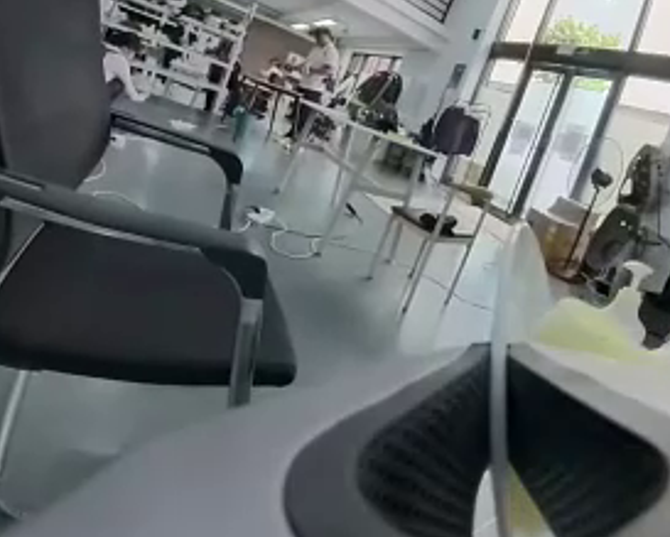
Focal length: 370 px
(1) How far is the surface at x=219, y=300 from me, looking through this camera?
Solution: 70.5 centimeters.
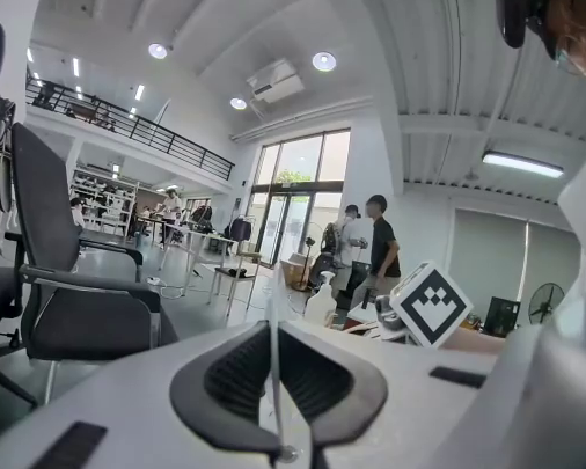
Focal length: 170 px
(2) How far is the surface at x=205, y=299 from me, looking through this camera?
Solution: 181.3 centimeters.
